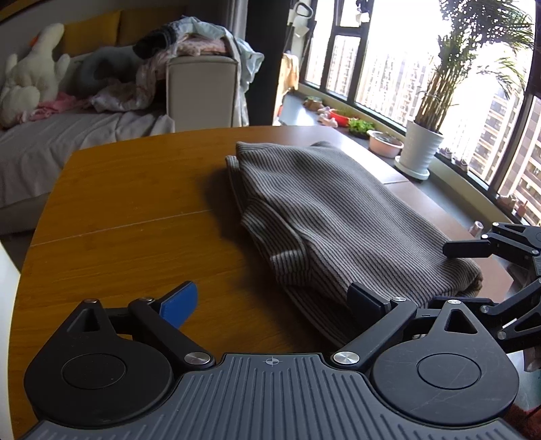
I want to know how far the wooden table @ (135, 202) is from the camera. (in cm)
=> 27.2
Between the spot at pixel (230, 14) and the potted plant @ (422, 152), which is at greater depth?
=> potted plant @ (422, 152)
Which of the spot at pixel (421, 286) or the striped knit garment @ (324, 216) is the shorter distance from the camera?
=> spot at pixel (421, 286)
Can you tell how far the spot at pixel (121, 169) is from the camera, in cm?
=> 33.0
What's the range from the camera to the spot at pixel (374, 304), in cm?
=> 11.0
Taking depth into account, what's the distance between the wooden table @ (135, 202) and the spot at pixel (212, 322), in cm?
=> 18.2
From where this photo was taken, how far away is the spot at pixel (385, 171), in cm?
=> 43.6
